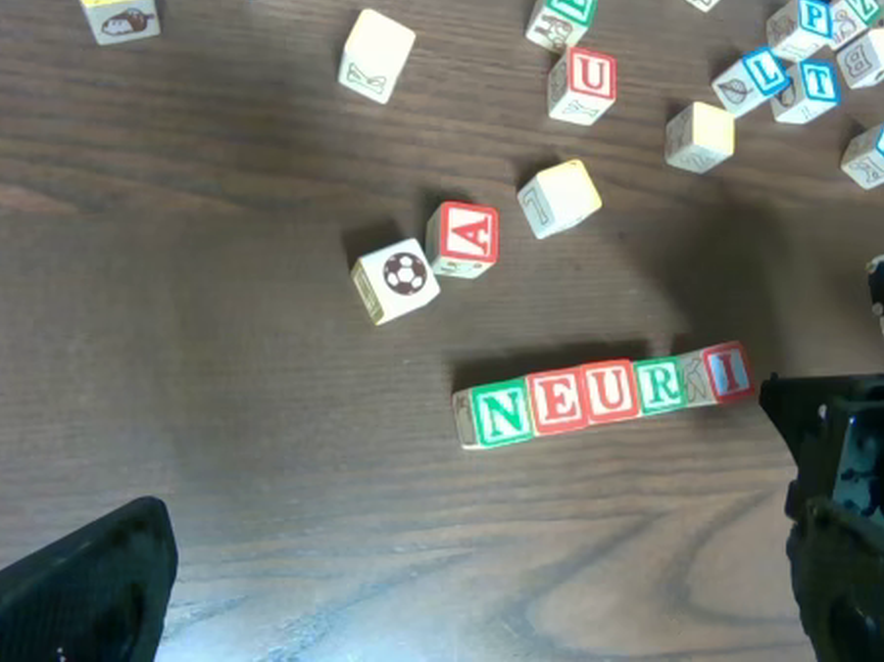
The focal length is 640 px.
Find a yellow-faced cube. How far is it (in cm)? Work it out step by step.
Location: (700, 126)
Edge pixels: (698, 173), (703, 105)
Apparent span = √((703 - 698)² + (173 - 105)²) = 68 px
True span ≈ 4.2 cm
Depth = focal length × true span / apparent span = 640 × 4.2 / 68 = 39.5 cm
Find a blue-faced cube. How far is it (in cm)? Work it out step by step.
Location: (810, 96)
Edge pixels: (805, 61), (805, 122)
Apparent span = 122 - 61 = 61 px
True span ≈ 4.1 cm
Depth = focal length × true span / apparent span = 640 × 4.1 / 61 = 43.0 cm
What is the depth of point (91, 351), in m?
0.280
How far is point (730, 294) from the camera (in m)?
0.403
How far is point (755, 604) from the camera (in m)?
0.361
